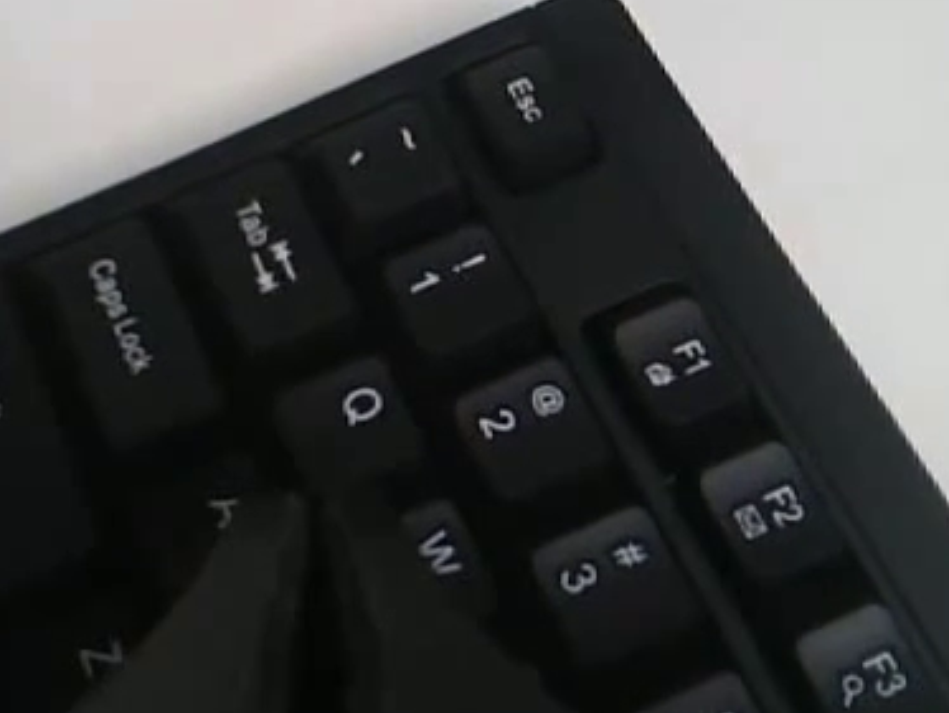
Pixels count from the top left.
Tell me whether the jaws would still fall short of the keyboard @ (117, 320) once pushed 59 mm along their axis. no
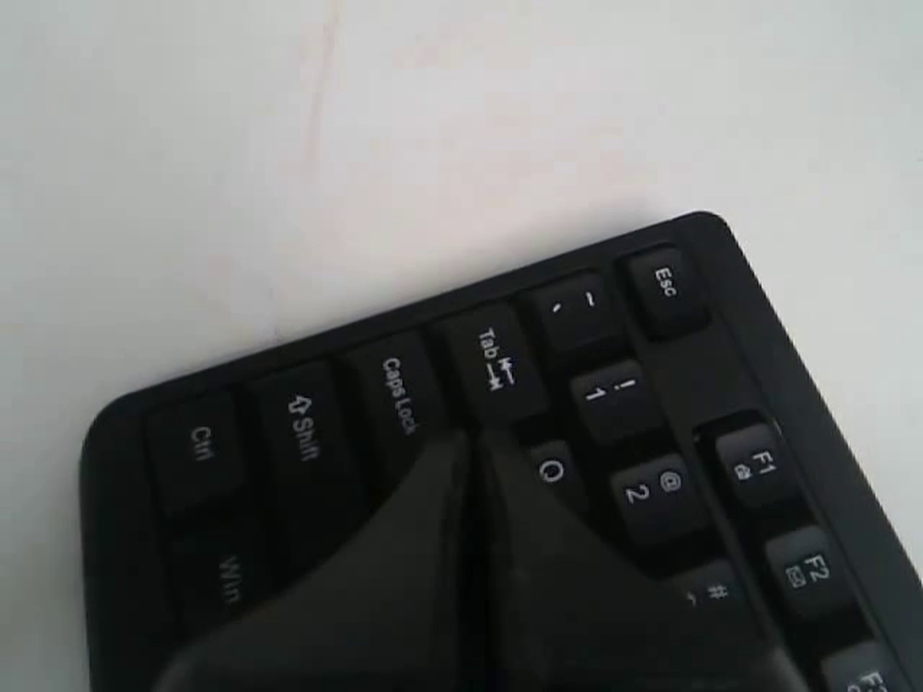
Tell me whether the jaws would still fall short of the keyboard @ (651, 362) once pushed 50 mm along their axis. no
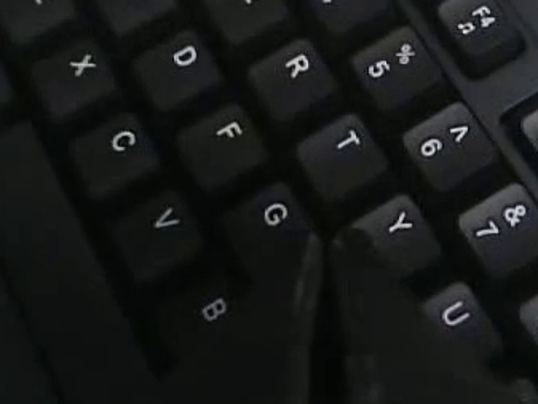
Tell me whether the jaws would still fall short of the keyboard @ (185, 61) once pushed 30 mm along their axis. yes
